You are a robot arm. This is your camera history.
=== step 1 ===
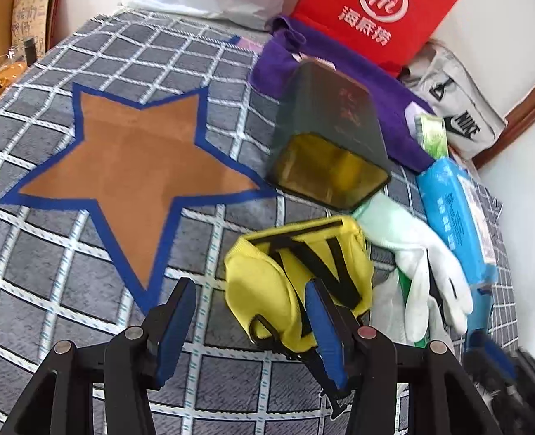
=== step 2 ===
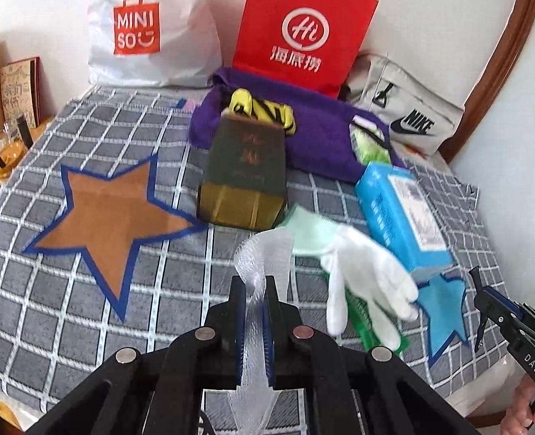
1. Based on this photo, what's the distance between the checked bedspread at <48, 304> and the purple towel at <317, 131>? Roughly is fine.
45 centimetres
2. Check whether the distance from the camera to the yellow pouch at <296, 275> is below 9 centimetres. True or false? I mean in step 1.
false
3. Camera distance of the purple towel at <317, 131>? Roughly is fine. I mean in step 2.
42 centimetres
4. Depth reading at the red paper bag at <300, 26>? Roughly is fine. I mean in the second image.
36 centimetres
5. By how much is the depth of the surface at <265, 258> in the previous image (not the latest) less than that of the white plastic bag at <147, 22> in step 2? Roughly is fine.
13 centimetres
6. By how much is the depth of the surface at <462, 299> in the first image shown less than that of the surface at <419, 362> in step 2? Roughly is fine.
3 centimetres
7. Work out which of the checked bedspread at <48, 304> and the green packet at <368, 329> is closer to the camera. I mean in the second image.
the checked bedspread
